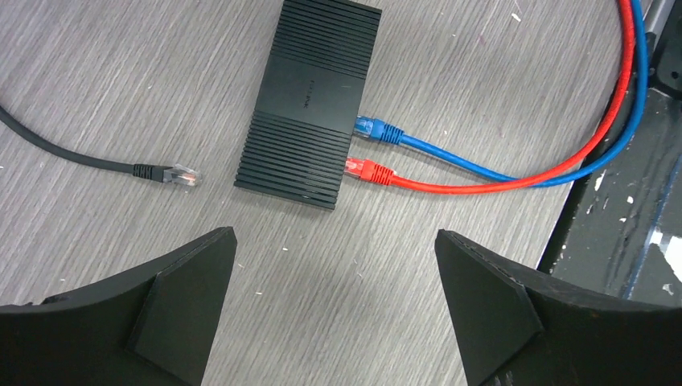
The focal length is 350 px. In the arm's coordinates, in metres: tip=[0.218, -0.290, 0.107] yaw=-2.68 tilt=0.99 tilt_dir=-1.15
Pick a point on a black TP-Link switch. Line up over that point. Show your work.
Black TP-Link switch: at (294, 154)
Spot straight below the gripper: (325, 235)
Gap right in the image: about -0.021 m
Gap up in the image: about 0.050 m
Image right, in the arm's axes = (cos(yaw), sin(yaw)) = (cos(-2.68), sin(-2.68)) = (-0.895, -0.445)
Image up, in the arm's axes = (-sin(yaw), cos(yaw)) = (0.445, -0.895)
Move = gap right * image right + gap up * image up = -0.021 * (-0.895, -0.445) + 0.050 * (0.445, -0.895) = (0.041, -0.035) m
New position = tip + move = (0.218, -0.290) + (0.041, -0.035) = (0.259, -0.325) m
Length of the move = sqrt(0.041^2 + (-0.035)^2) = 0.054 m
Lined up already (within 0.02 m)? 0.054 >= 0.02, so no
